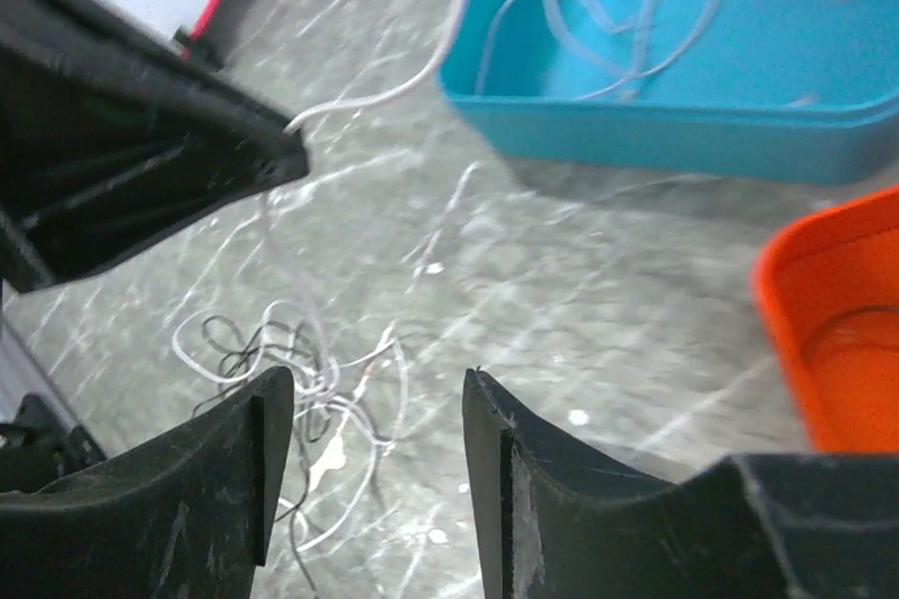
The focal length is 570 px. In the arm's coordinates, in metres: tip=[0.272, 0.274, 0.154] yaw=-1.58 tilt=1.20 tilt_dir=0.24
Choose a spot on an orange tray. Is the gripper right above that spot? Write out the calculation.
Orange tray: at (849, 268)
Going straight down, the gripper lands at: (557, 419)
Gap right in the image ≈ 0.119 m
Gap up in the image ≈ 0.051 m
Image right, in the arm's axes = (cos(yaw), sin(yaw)) = (cos(-1.58), sin(-1.58)) = (-0.009, -1.000)
Image up, in the arm's axes = (-sin(yaw), cos(yaw)) = (1.000, -0.009)
Move = gap right × image right + gap up × image up = 0.119 × (-0.009, -1.000) + 0.051 × (1.000, -0.009) = (0.050, -0.119) m
Target = tip + move = (0.272, 0.274) + (0.050, -0.119) = (0.322, 0.155) m
Length of the move = √(0.050² + (-0.119)²) = 0.129 m
Lined up (within 0.02 m)? 0.129 ≥ 0.02, so no
